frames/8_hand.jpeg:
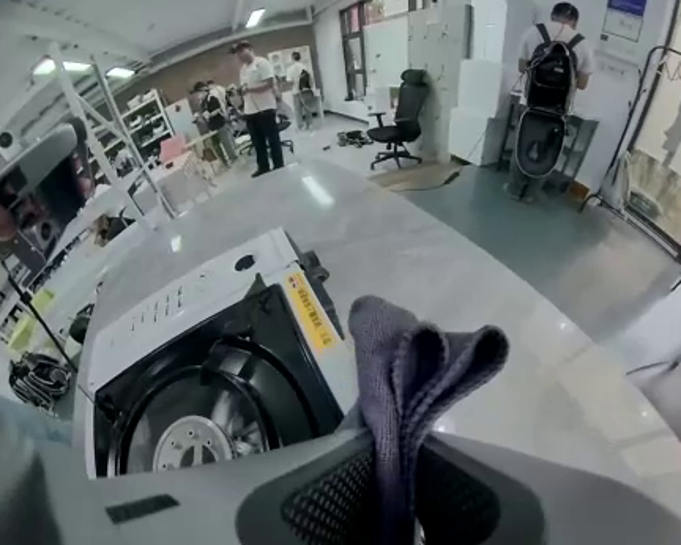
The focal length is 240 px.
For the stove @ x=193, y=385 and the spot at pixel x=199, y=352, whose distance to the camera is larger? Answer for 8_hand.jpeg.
spot at pixel x=199, y=352
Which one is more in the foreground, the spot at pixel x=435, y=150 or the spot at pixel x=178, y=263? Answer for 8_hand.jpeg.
spot at pixel x=178, y=263
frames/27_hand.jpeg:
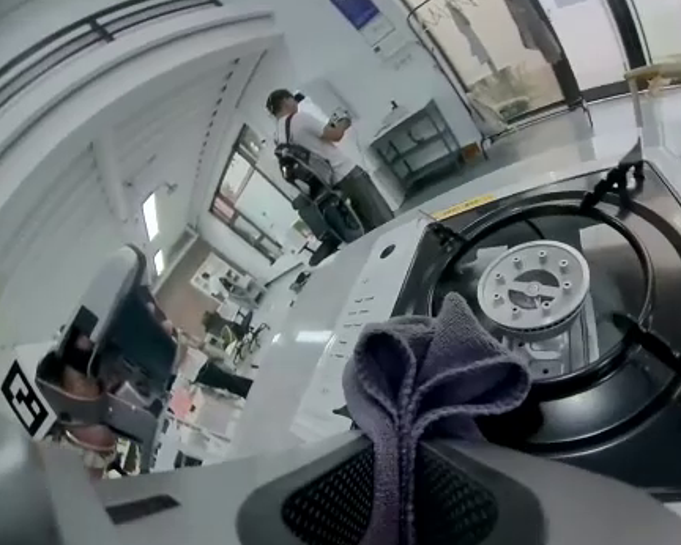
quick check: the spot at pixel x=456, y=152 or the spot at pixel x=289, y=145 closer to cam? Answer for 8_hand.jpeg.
spot at pixel x=456, y=152
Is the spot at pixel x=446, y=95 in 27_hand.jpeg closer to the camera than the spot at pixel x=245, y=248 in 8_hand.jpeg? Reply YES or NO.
NO
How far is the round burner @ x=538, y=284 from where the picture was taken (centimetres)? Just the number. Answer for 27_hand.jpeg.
10.9
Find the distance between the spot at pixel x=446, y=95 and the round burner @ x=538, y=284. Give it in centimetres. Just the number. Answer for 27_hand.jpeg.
258.0
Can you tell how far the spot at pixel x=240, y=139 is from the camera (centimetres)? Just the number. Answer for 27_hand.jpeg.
368.1
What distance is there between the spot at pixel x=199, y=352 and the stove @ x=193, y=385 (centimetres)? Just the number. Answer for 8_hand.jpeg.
3.5
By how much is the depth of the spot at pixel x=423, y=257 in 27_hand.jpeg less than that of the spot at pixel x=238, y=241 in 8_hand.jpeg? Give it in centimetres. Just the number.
20.8
